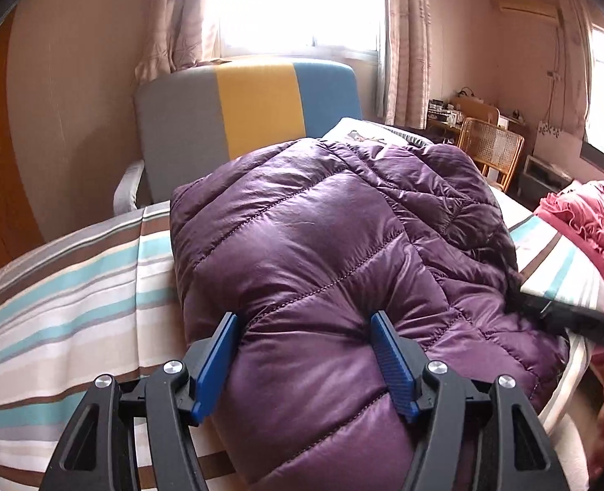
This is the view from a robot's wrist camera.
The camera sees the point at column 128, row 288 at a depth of 0.239 m.
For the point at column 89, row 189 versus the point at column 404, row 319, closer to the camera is the point at column 404, row 319.
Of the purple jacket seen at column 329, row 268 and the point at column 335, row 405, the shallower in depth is the point at column 335, row 405.
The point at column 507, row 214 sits 0.405 m from the camera.
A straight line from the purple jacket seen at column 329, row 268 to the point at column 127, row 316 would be 0.212 m long.
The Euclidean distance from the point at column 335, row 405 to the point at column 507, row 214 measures 0.544 m.
